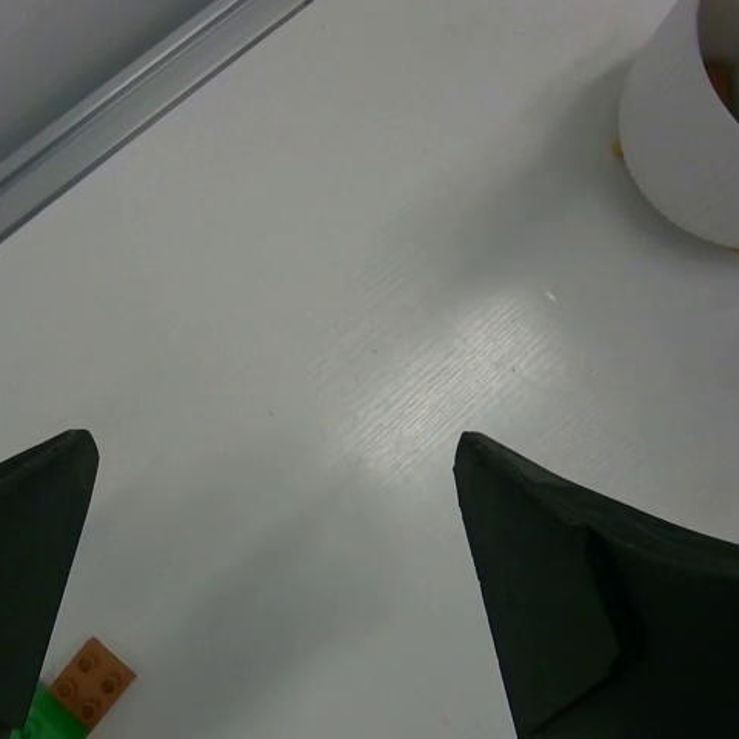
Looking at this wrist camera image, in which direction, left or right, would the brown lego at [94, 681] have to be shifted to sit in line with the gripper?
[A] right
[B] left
[A]
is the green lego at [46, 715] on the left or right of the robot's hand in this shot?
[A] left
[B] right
[A]
